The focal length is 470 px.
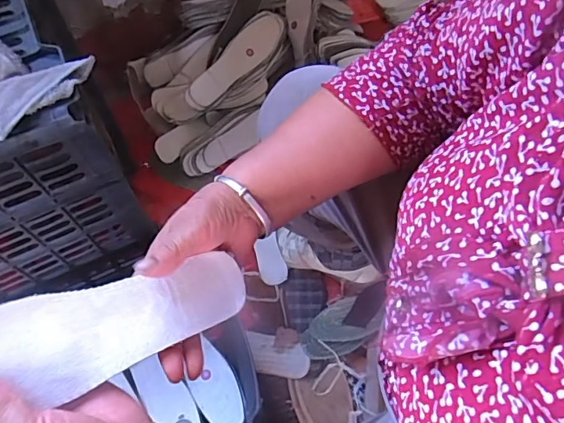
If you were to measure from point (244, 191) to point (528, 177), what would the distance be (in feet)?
0.676

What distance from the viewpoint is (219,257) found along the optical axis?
364mm

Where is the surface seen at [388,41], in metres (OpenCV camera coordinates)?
(0.088, -0.142, 0.397)

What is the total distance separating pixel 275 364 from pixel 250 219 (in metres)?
0.456

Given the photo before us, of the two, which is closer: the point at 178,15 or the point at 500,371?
the point at 500,371

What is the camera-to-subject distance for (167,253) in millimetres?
322

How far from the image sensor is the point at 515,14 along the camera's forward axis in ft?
0.872

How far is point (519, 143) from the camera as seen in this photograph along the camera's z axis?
0.247m

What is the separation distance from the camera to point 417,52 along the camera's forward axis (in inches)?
14.71

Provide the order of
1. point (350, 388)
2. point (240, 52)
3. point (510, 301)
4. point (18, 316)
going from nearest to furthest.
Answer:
1. point (510, 301)
2. point (18, 316)
3. point (350, 388)
4. point (240, 52)

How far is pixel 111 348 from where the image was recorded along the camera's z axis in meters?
0.313

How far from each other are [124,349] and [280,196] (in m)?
0.165

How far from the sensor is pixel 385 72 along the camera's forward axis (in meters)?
0.384

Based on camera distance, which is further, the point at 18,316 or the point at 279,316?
the point at 279,316

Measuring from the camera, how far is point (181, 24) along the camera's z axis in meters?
1.003

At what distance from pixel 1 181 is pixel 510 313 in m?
0.491

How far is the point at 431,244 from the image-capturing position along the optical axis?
0.262 metres

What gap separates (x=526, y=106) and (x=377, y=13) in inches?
37.97

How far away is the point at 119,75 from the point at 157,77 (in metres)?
0.090

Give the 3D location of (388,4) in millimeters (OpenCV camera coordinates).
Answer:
(245, -484, 1107)

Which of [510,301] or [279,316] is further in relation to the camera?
[279,316]

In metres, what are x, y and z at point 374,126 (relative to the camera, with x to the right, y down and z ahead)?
(0.073, -0.068, 0.381)

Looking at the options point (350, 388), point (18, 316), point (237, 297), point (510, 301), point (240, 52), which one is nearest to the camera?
point (510, 301)
